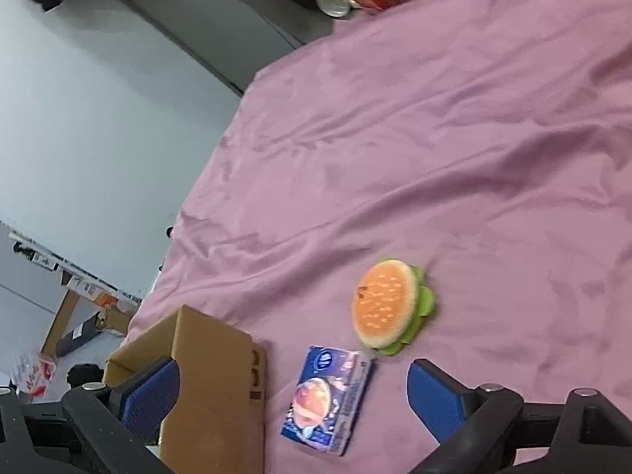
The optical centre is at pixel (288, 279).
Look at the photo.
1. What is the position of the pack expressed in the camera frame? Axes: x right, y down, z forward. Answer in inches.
0.9, 3.6, 11.0
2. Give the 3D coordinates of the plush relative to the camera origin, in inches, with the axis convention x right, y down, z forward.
2.4, 1.1, 10.6
